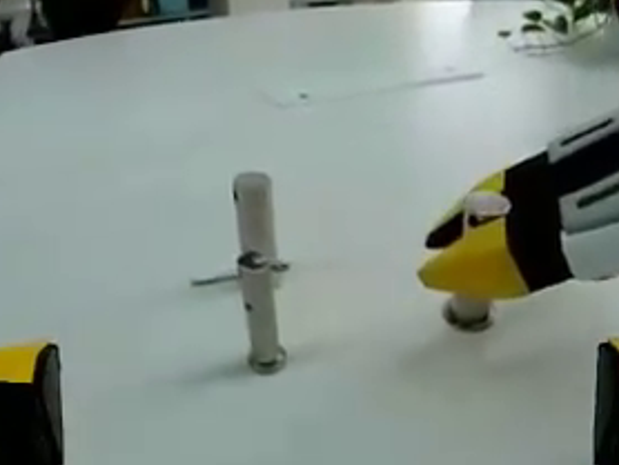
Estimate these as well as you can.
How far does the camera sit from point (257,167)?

Roughly 38.1 centimetres.

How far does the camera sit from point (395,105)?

Roughly 49.0 centimetres.

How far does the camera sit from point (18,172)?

Roughly 37.5 centimetres.

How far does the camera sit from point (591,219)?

Roughly 13.5 centimetres.

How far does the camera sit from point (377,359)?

Roughly 22.0 centimetres.

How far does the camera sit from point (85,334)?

Roughly 23.0 centimetres.

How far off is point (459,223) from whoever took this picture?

Around 20.0 centimetres.

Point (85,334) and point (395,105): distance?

Estimated: 38.8 centimetres.

